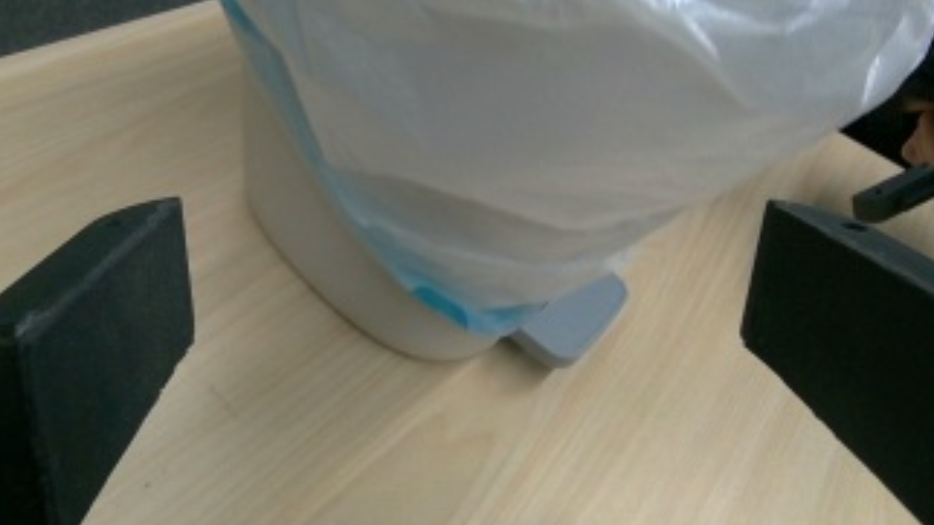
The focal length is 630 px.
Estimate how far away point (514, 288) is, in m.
0.24
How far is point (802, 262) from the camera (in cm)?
8.6
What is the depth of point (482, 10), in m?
0.14
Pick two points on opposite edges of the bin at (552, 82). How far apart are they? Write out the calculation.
Actual size ≈ 22.9 cm
Edges: (248, 98), (886, 98)
Size in pixels = 886 - 248 = 638 px
